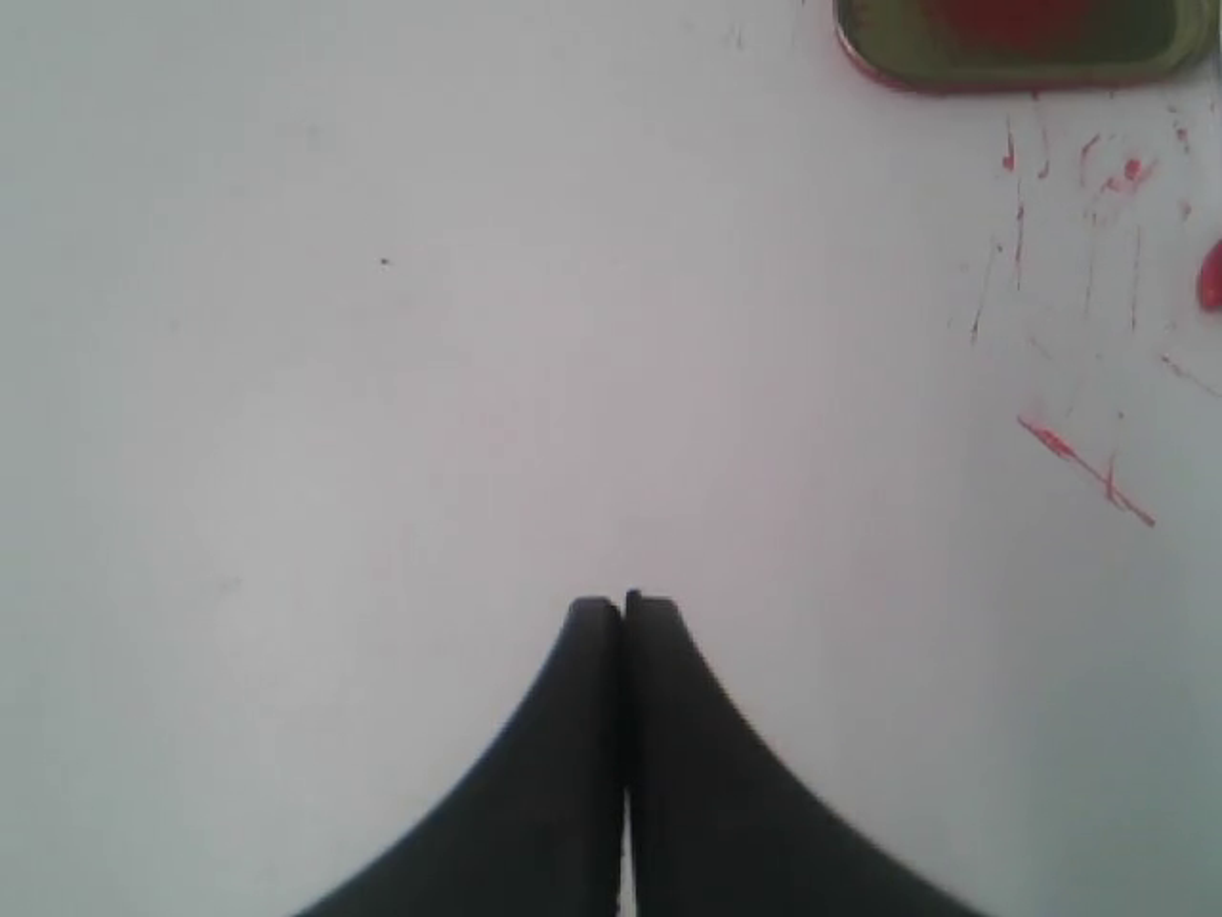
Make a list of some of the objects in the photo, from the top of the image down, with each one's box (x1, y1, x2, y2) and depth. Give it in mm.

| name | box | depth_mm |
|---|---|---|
| green tray | [834, 0, 1218, 92] | 322 |
| red object | [1197, 243, 1222, 313] | 309 |

